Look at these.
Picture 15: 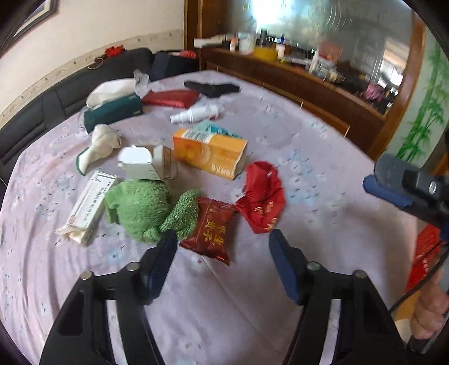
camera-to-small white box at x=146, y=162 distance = 12.9 cm.
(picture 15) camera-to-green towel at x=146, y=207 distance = 14.7 cm.
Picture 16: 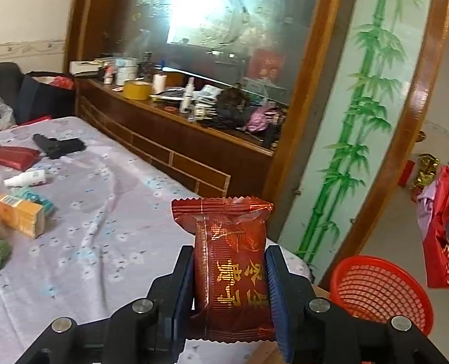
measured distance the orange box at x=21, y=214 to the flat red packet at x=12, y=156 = 27.6 cm.
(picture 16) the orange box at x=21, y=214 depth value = 35.3 cm.
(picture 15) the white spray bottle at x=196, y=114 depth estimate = 32.1 cm.
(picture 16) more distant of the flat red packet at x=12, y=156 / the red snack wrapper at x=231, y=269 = The flat red packet.
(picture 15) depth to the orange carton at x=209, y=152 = 22.9 cm.
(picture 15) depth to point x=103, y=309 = 5.0 cm.
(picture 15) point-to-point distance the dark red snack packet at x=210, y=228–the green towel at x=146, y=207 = 6.3 cm.
